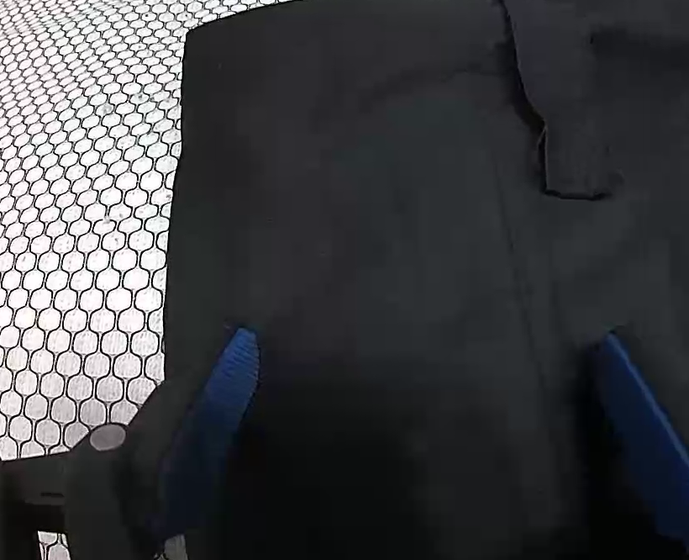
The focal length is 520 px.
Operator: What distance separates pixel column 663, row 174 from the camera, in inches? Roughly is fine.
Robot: 6 in.
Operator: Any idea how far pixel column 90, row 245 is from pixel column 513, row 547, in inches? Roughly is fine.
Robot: 7 in.
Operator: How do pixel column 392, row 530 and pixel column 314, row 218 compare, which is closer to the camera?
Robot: Pixel column 392, row 530.
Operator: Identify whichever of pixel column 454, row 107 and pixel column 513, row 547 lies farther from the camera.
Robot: Pixel column 454, row 107.
